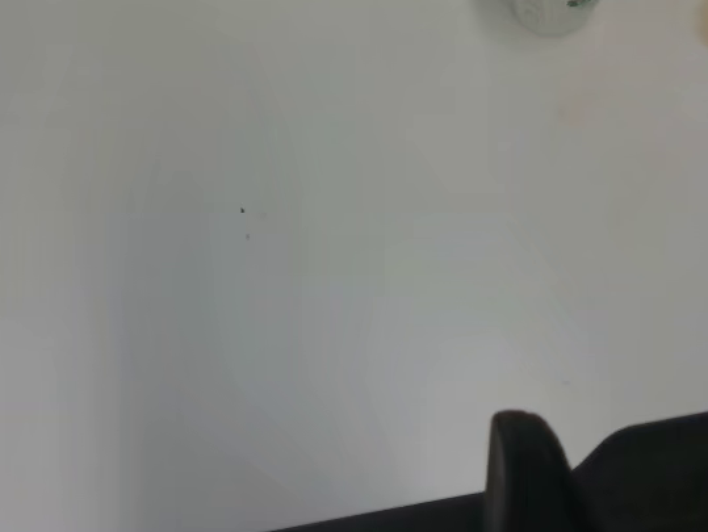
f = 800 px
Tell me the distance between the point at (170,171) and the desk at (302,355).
Close to 17.7 cm.
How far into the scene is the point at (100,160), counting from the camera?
It's about 62.2 cm away.
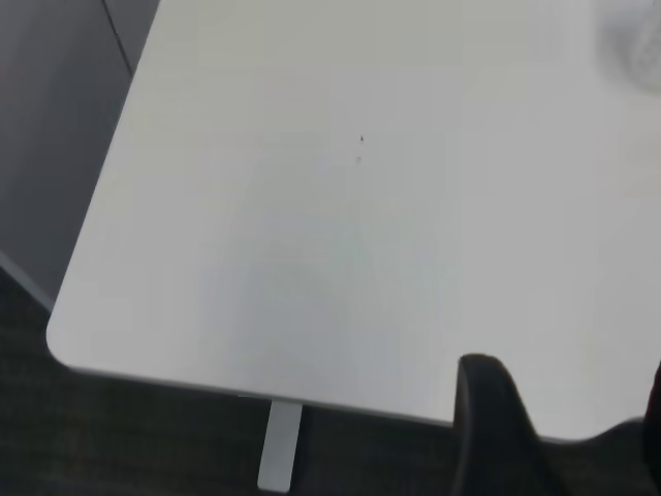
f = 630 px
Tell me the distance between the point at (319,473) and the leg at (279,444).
Close to 9.3 cm.
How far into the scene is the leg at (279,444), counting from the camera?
It's about 120.6 cm away.
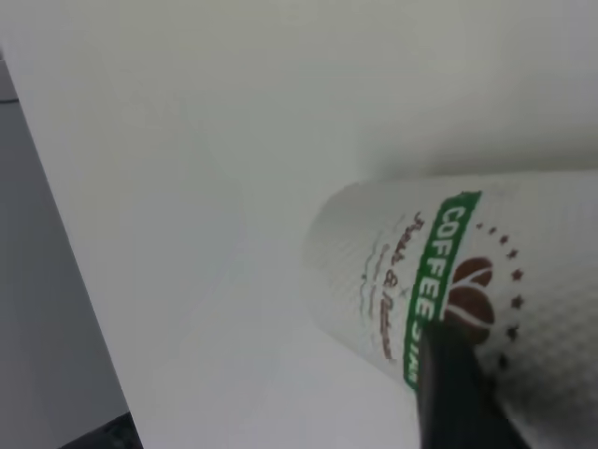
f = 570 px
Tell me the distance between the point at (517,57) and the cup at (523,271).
Close to 9.5 cm.
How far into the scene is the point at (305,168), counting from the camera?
It's about 26.5 cm away.
